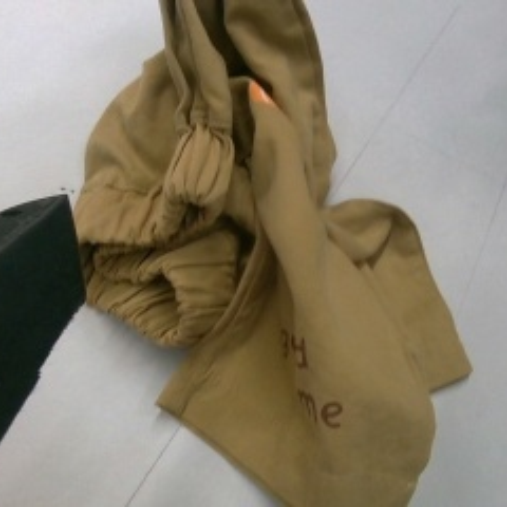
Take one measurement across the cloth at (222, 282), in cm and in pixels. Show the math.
Physical size ≈ 13.6 cm
Edge pixels: (134, 327), (382, 203)
Size in pixels = √((382 − 134)² + (327 − 203)²) = 277 px
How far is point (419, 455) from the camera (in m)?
0.174
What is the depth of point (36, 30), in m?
0.304
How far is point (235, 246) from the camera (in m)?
0.207
